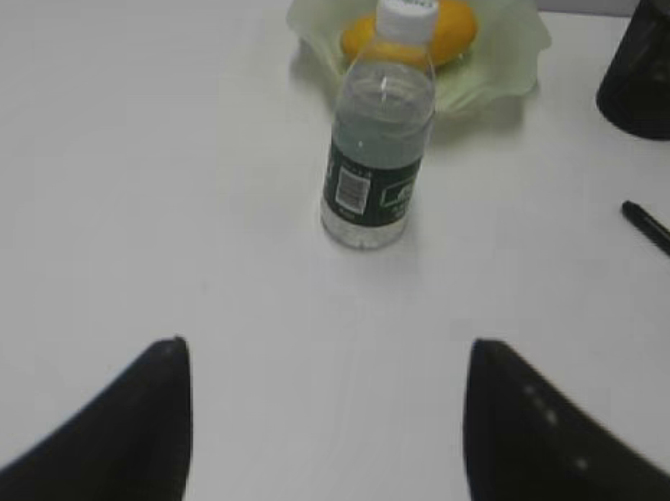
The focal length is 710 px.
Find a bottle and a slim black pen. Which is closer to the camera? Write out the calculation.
Bottle: at (383, 117), depth ~ 38.4 cm
Slim black pen: at (659, 233), depth ~ 48.3 cm
Comparison: 38.4 < 48.3
Closer: bottle
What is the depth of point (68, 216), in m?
0.459
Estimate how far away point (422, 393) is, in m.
0.391
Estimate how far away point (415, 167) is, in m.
0.414
